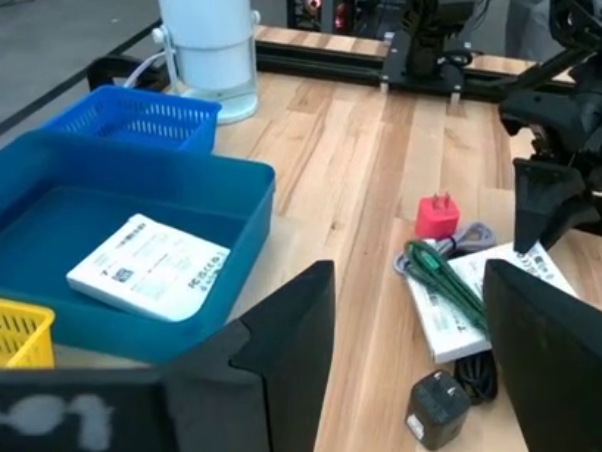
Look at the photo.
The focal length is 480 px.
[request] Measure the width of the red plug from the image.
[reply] A grasp on the red plug requires a jaw opening of about 39 mm.
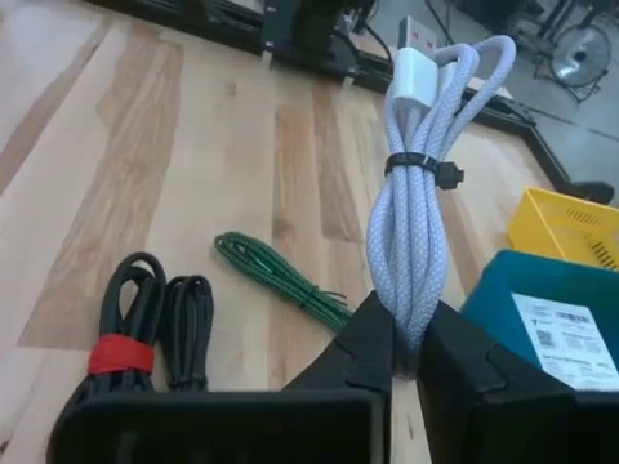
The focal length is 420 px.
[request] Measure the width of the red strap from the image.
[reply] A grasp on the red strap requires a jaw opening of about 17 mm.
